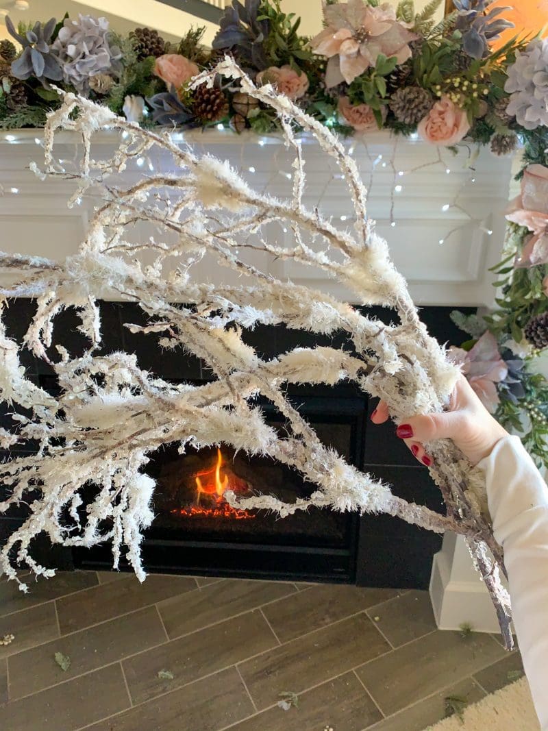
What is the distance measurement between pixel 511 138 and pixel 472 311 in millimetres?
441

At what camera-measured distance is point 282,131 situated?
3.79 feet

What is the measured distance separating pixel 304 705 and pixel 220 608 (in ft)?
1.32

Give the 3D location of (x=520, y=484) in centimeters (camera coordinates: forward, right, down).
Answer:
(63, 29, 14)

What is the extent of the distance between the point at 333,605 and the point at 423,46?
4.97 feet

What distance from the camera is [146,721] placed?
1.32 metres

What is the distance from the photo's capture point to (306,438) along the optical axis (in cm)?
58

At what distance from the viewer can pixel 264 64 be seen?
106 cm

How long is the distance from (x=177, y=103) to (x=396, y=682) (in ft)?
5.01

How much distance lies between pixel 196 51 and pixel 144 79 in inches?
5.0

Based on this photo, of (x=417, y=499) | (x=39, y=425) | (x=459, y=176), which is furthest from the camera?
(x=417, y=499)

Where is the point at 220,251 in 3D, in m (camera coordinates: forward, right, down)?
(0.50, -0.05, -0.11)

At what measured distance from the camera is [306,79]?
3.44ft

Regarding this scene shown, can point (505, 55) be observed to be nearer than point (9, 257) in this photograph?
No

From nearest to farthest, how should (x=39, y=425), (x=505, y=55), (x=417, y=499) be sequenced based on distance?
1. (x=39, y=425)
2. (x=505, y=55)
3. (x=417, y=499)

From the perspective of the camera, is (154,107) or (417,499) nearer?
(154,107)

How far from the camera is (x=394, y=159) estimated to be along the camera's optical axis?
1.19 meters

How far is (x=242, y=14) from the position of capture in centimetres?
102

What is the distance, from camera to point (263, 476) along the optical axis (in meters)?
1.72

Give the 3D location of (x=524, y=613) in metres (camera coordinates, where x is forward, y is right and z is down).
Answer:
(0.59, 0.28, 0.28)

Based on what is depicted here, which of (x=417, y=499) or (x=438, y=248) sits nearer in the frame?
(x=438, y=248)

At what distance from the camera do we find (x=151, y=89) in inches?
44.0

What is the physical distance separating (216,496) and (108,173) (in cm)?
131
